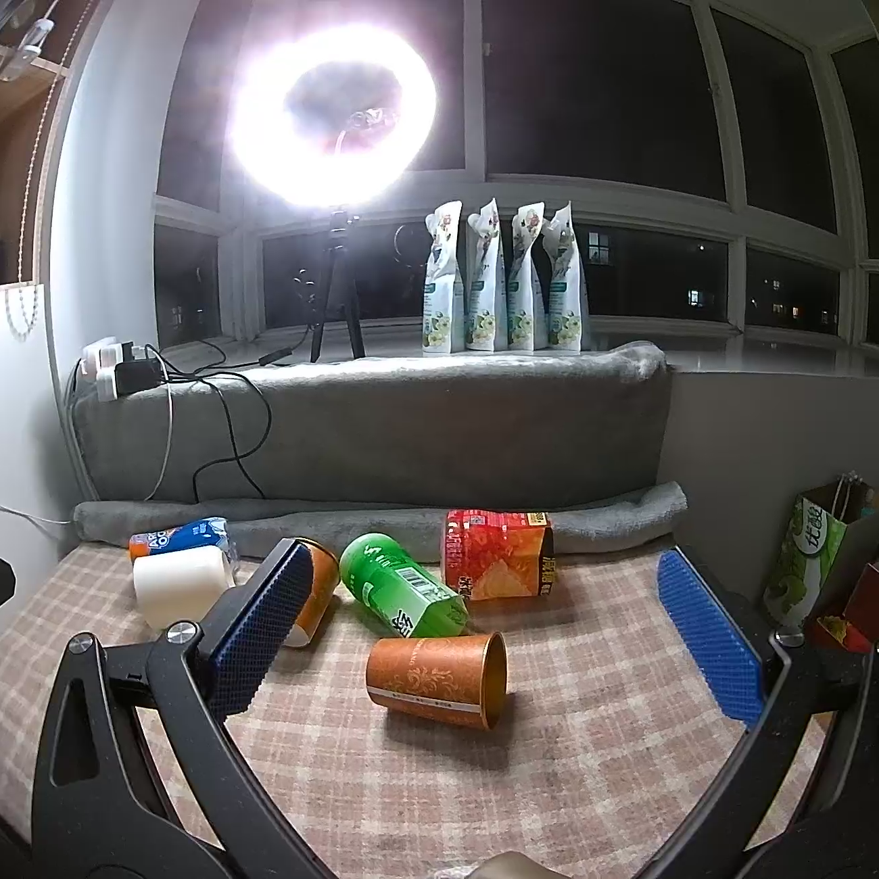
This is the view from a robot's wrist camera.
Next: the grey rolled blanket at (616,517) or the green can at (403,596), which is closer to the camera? The green can.
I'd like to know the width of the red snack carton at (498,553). Approximately 9.6cm.
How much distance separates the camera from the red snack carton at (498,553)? Approximately 34.0cm.
